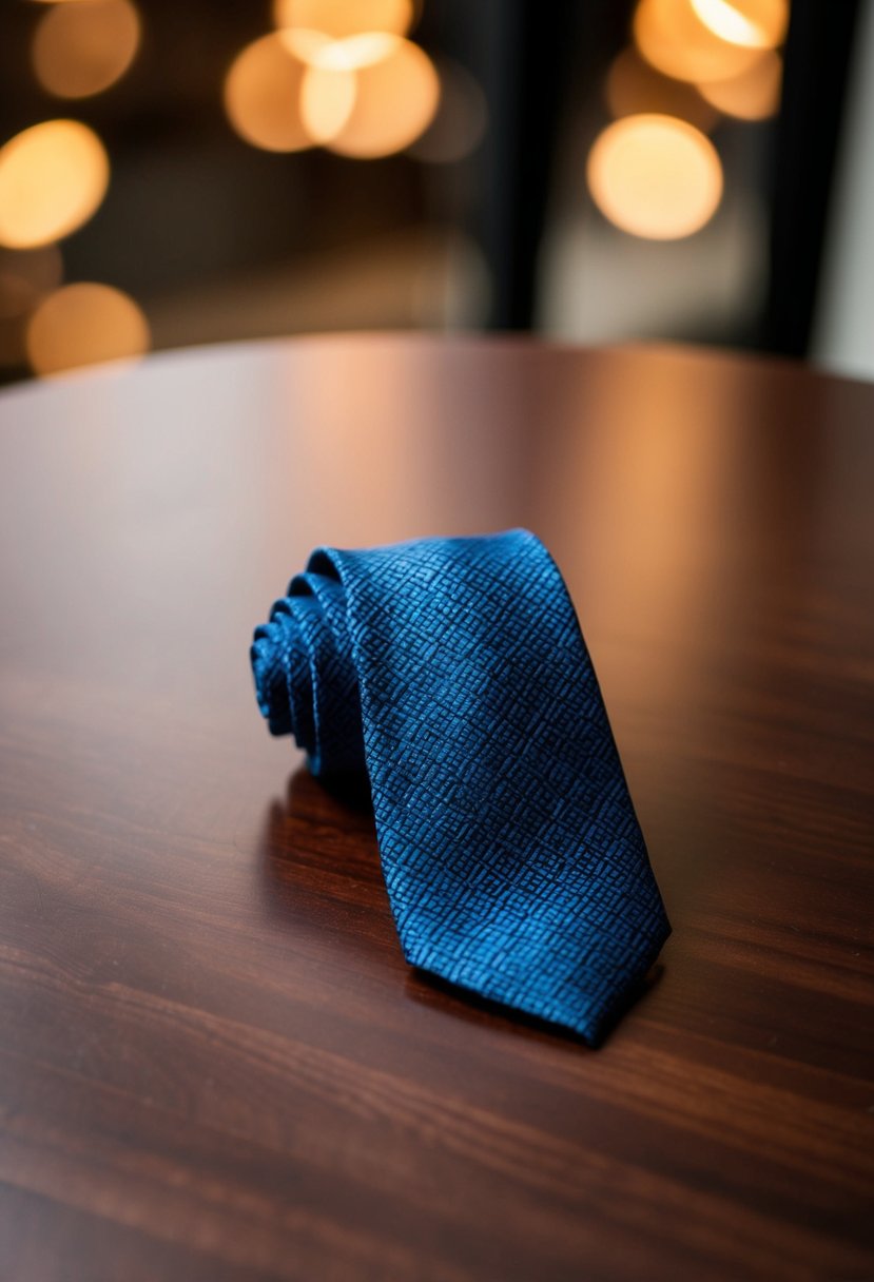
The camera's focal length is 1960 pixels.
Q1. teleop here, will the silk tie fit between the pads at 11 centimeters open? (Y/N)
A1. Y

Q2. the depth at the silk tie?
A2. 52.8 centimeters

